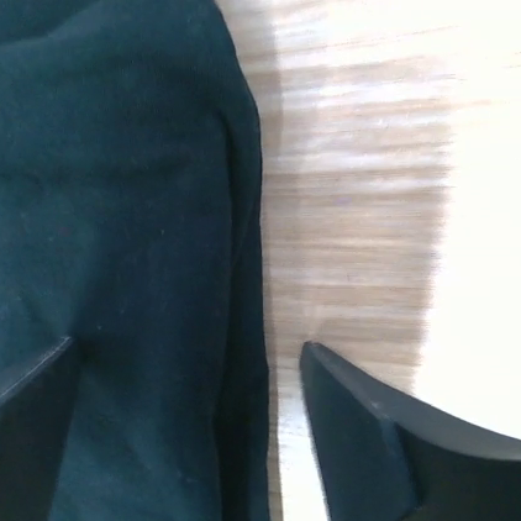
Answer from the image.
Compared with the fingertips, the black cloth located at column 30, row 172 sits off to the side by 49 millimetres left.
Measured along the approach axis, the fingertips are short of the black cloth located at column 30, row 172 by 43 millimetres.
